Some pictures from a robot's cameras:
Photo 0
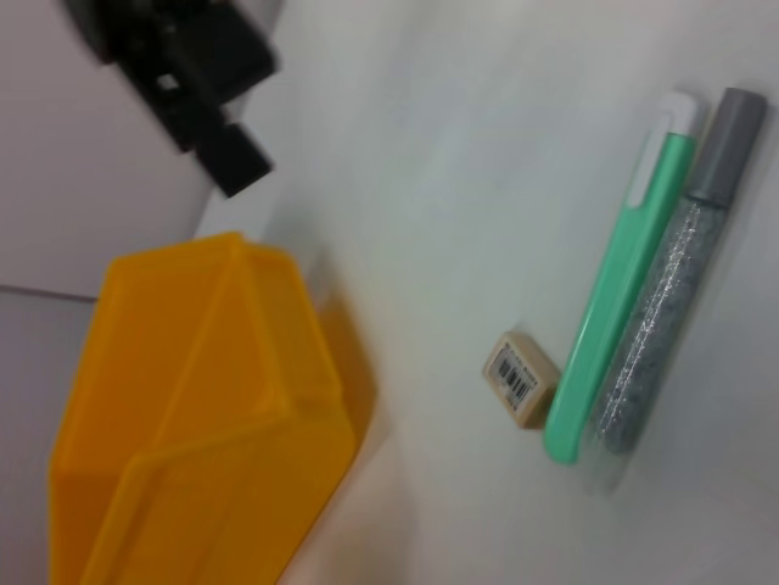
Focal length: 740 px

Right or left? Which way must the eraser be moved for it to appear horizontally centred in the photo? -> Left.
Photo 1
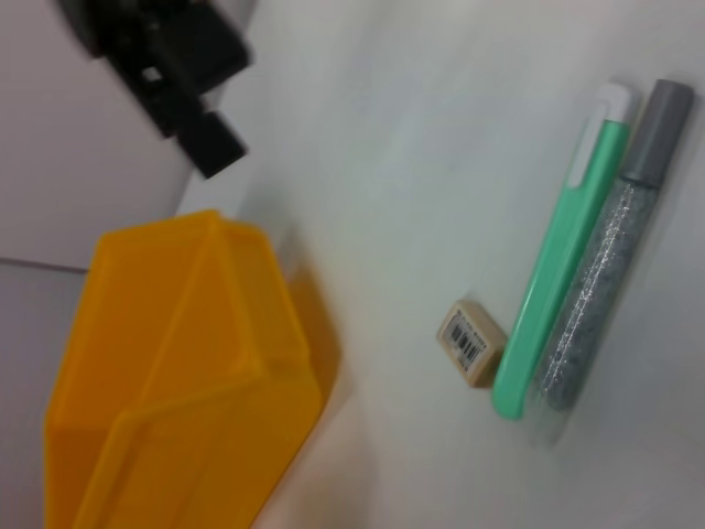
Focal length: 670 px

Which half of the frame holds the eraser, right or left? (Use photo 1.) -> Right.
